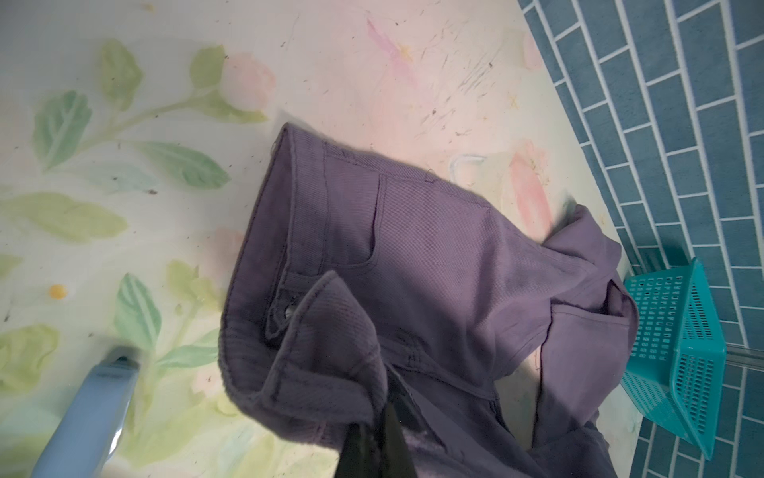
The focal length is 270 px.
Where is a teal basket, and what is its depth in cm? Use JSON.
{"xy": [675, 369], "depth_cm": 43.8}
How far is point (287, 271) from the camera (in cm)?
20.8
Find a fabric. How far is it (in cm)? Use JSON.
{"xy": [386, 274], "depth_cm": 25.9}
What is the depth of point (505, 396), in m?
0.38
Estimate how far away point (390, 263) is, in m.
0.26
